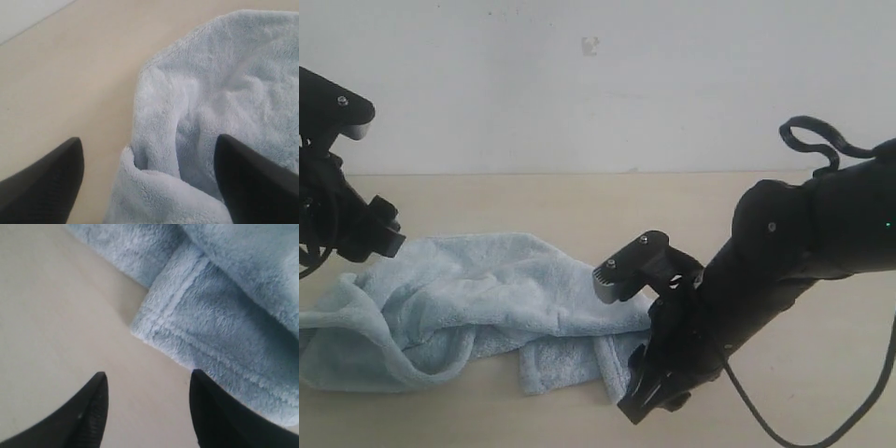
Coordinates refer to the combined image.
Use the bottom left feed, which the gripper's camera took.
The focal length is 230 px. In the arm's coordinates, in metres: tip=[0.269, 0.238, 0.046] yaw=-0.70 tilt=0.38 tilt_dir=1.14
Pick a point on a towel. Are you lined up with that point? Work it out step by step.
Towel: at (223, 317)
Going straight down, the gripper lands at: (153, 370)
Gap right in the image ≈ 0.046 m
Gap up in the image ≈ 0.040 m
Image right, in the arm's axes = (cos(yaw), sin(yaw)) = (cos(-0.70), sin(-0.70)) = (0.765, -0.644)
Image up, in the arm's axes = (-sin(yaw), cos(yaw)) = (0.644, 0.765)
Move = gap right × image right + gap up × image up = 0.046 × (0.765, -0.644) + 0.040 × (0.644, 0.765) = (0.061, 0.001) m
Target = tip + move = (0.269, 0.238) + (0.061, 0.001) = (0.330, 0.239) m
Distance to move = √(0.061² + 0.001²) = 0.061 m
Lined up (within 0.02 m)? 0.061 ≥ 0.02, so no
